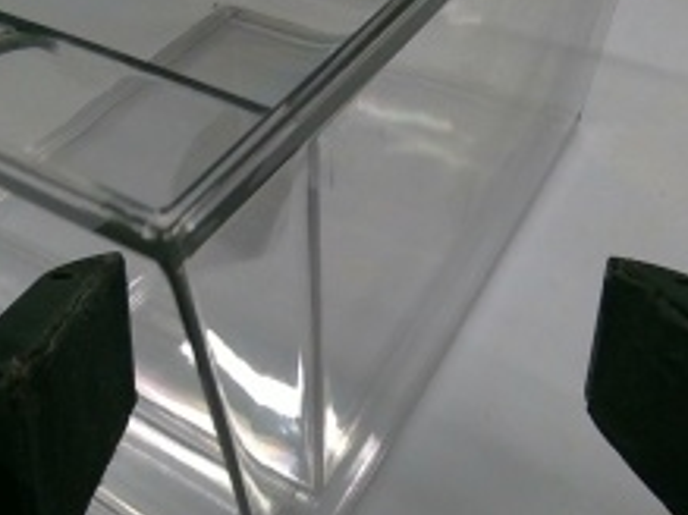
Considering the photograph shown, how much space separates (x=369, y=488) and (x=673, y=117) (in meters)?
0.174

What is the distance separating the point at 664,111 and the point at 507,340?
0.395ft

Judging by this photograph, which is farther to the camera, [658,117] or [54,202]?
[658,117]

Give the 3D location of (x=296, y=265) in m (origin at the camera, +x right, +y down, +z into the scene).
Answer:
(-0.005, 0.001, 0.074)

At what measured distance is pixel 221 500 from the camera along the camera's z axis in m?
0.151

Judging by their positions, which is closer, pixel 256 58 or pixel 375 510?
pixel 375 510

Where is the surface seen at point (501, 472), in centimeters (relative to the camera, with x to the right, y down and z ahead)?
(3.6, 4.9, 15.7)

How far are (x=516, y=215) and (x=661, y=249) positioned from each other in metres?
0.043

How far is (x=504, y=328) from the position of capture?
7.22 inches

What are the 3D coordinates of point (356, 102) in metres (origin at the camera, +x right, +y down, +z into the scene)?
(0.001, -0.017, 0.078)

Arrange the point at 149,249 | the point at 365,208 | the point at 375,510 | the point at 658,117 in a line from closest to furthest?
the point at 149,249, the point at 365,208, the point at 375,510, the point at 658,117

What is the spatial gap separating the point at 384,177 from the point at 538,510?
3.77 inches

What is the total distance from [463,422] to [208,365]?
0.377ft

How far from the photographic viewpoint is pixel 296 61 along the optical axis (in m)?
0.265

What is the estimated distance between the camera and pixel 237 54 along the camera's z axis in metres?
0.270

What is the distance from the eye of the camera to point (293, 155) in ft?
0.209

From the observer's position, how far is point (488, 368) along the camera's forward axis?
0.175 metres

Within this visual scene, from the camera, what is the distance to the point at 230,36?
28.1 centimetres

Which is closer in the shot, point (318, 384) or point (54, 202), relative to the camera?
point (54, 202)

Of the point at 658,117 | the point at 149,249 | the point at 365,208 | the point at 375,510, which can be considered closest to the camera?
the point at 149,249

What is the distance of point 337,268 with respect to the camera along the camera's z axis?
0.088m

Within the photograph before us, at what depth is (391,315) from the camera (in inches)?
4.82

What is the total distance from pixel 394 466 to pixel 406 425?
0.036 feet
